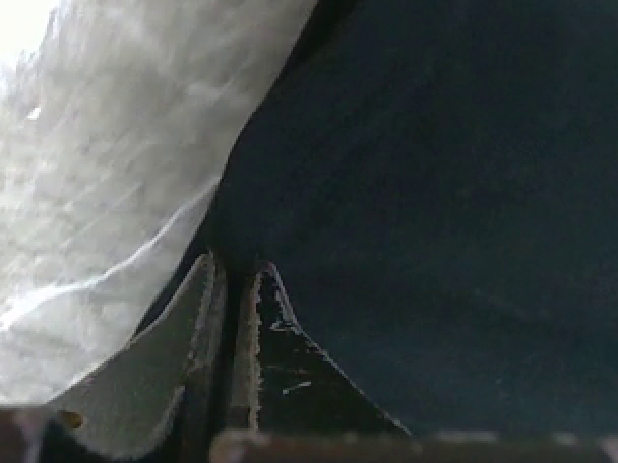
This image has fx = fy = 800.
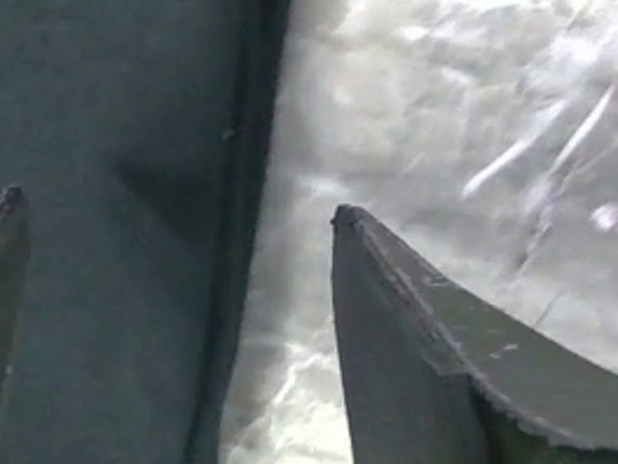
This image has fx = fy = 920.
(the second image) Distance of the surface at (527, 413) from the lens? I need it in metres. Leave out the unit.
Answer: 0.073
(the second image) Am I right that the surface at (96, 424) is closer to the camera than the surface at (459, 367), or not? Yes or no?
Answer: No.
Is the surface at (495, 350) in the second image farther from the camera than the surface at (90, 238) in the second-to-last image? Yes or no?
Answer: No.
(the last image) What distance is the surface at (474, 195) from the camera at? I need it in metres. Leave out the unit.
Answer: 0.160
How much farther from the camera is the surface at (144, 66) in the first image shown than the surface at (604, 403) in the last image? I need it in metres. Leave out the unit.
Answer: 0.071
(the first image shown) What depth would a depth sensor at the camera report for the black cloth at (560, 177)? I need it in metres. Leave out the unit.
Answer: 0.175
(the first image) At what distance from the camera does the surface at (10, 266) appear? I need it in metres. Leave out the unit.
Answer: 0.168
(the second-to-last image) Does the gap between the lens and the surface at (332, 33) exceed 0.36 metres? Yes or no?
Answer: No.
